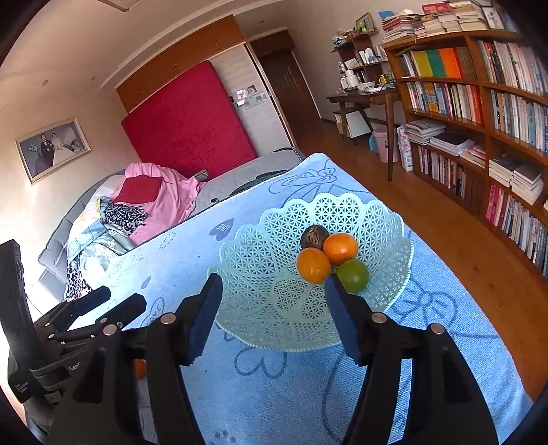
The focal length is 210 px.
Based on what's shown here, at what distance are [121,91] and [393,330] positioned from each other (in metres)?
4.395

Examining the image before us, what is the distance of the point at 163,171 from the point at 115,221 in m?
1.012

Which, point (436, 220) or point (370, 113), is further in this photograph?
point (370, 113)

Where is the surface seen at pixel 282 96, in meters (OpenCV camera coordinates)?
(0.261, -3.190, 4.529)

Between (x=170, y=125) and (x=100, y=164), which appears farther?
(x=170, y=125)

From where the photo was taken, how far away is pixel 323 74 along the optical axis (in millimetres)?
3087

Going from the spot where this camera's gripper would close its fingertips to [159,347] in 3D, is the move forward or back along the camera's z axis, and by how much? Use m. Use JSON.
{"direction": "back", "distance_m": 0.071}

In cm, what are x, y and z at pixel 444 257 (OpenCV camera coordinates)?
(90.3, 17.2, 82.0)

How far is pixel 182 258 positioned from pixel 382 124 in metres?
2.489

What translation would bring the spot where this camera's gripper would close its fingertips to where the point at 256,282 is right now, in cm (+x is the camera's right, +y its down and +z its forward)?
(-2.0, 3.5, 12.7)

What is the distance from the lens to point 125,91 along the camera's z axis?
2.500 meters

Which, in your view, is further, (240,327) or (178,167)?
(178,167)

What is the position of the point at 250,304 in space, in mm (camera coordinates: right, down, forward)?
(-23, 89, 223)

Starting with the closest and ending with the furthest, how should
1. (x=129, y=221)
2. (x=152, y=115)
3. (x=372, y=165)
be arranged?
(x=129, y=221) → (x=372, y=165) → (x=152, y=115)

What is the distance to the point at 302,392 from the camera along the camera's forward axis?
0.450 ft

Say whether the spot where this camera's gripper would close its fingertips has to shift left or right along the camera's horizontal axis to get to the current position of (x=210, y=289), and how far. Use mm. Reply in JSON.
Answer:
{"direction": "left", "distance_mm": 33}

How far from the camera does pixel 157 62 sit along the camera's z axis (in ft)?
7.587

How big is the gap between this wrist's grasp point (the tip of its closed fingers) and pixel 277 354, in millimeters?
106

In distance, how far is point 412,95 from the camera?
1082mm

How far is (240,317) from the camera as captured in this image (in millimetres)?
191

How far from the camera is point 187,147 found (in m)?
2.843

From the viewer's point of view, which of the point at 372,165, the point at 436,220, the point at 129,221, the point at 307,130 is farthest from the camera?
the point at 307,130

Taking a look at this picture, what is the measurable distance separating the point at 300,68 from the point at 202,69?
299.5cm

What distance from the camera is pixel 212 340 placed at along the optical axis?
228mm

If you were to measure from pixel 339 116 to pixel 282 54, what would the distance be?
10.390 ft

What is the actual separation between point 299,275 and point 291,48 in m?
5.536

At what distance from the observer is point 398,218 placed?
0.609 ft
